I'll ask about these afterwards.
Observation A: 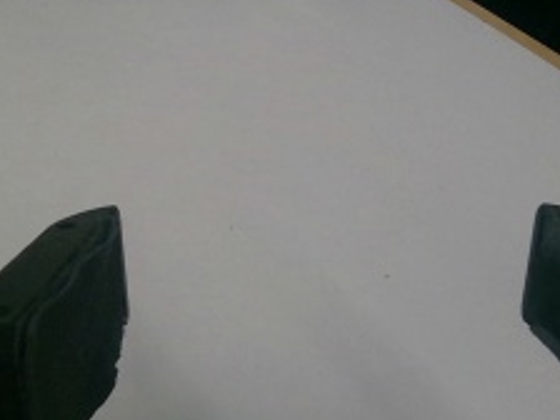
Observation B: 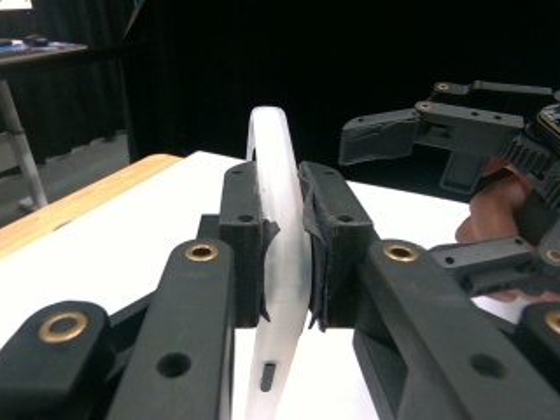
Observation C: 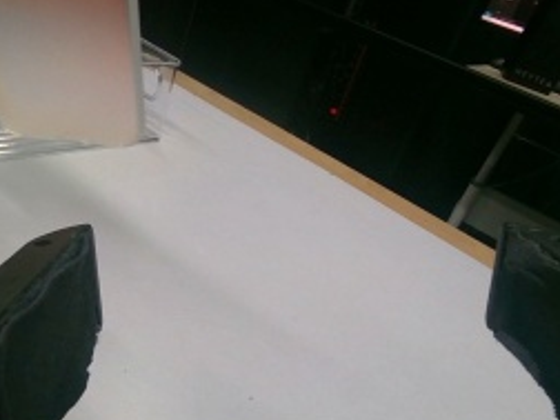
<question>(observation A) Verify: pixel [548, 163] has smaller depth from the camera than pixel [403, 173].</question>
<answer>nope</answer>
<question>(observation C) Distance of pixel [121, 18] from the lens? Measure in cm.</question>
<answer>19.7</answer>
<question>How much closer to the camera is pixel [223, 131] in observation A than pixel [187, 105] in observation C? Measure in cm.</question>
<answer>30.8</answer>
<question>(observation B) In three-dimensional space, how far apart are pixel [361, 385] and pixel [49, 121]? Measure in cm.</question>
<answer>234.9</answer>
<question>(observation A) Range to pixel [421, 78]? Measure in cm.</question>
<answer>32.2</answer>
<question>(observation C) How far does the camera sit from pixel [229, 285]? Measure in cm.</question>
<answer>29.1</answer>
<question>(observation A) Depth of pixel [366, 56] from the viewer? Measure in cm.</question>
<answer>32.3</answer>
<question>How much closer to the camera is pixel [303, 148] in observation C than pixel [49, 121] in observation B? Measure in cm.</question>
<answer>146.1</answer>
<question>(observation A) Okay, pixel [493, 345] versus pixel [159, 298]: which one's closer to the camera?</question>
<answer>pixel [159, 298]</answer>
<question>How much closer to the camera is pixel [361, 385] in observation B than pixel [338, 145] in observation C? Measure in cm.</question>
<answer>180.4</answer>
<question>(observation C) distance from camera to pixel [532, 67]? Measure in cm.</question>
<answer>117.3</answer>
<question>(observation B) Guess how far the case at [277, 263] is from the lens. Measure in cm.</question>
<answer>7.7</answer>
